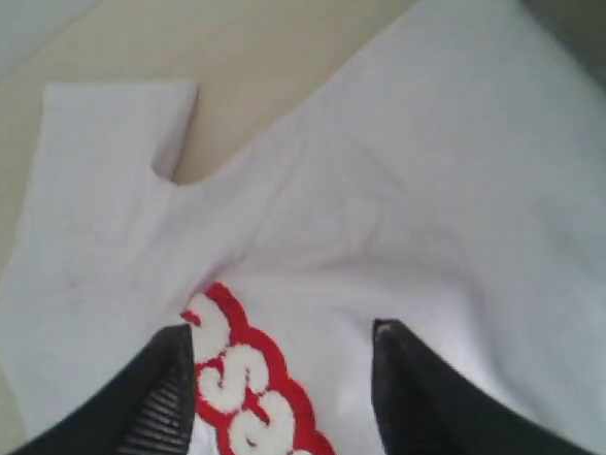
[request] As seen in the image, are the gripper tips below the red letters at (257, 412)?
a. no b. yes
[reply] a. no
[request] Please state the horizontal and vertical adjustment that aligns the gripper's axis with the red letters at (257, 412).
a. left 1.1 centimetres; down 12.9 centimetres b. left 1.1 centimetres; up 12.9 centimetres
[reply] a. left 1.1 centimetres; down 12.9 centimetres
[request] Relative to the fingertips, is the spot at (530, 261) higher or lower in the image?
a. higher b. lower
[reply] a. higher
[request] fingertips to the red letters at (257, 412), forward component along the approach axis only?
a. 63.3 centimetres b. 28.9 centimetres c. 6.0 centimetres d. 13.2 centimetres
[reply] d. 13.2 centimetres
